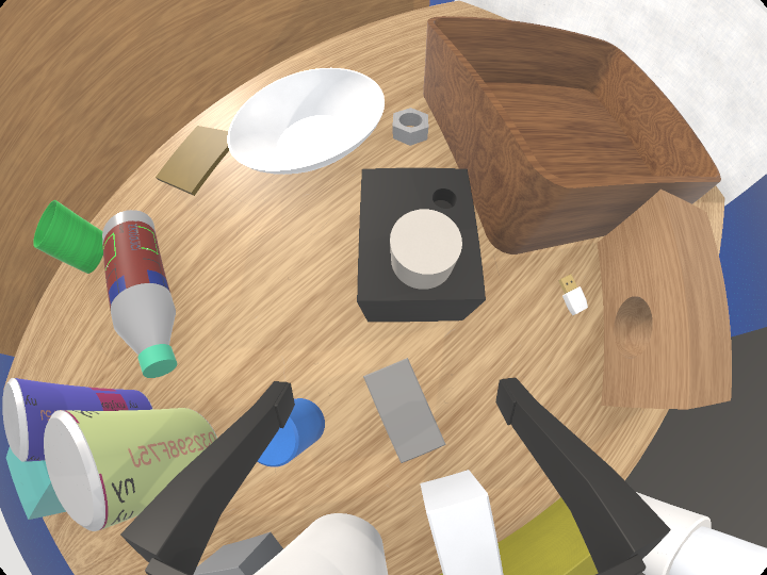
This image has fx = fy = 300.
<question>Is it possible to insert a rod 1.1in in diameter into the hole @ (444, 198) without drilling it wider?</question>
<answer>nope</answer>
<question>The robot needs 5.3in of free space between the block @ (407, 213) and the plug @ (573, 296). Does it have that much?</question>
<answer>nope</answer>
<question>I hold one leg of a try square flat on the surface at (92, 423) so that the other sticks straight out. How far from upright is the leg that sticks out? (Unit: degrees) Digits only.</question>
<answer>90</answer>
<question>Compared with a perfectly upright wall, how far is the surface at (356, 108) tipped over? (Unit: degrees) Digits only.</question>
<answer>46</answer>
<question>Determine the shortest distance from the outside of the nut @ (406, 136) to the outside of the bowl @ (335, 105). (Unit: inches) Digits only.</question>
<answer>0.7</answer>
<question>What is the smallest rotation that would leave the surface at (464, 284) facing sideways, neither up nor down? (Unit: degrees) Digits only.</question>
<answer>90</answer>
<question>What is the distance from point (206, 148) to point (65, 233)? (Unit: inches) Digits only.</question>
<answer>7.5</answer>
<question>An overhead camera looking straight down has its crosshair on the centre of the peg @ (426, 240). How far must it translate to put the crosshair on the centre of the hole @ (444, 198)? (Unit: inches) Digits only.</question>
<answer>1.6</answer>
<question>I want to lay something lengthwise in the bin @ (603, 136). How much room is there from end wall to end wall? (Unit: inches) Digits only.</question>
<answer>9.8</answer>
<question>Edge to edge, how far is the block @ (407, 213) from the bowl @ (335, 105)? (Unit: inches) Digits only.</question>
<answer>1.3</answer>
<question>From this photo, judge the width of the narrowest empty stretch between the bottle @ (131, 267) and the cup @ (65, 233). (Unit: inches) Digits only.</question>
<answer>2.6</answer>
